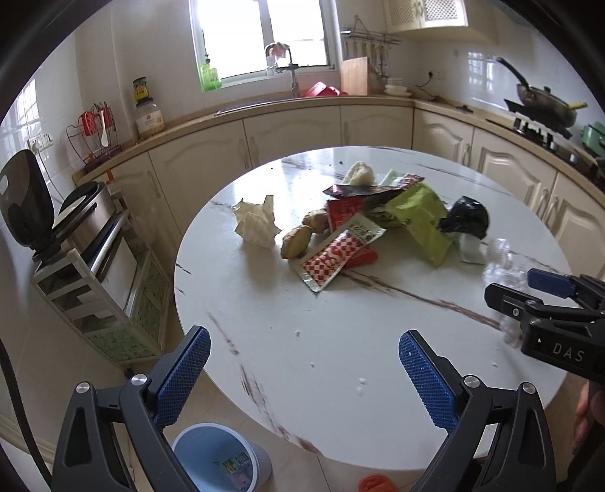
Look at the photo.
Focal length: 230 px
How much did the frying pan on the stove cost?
Can't tell from the photo
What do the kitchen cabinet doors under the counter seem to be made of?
Painted wood or a wood-like board
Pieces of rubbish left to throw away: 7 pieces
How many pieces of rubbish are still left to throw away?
There are 7 pieces of rubbish left to throw away.
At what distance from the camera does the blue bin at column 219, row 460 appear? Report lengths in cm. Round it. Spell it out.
fifty-four centimetres
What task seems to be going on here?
Someone seems to be clearing wrappers and scraps off the table with grippers.
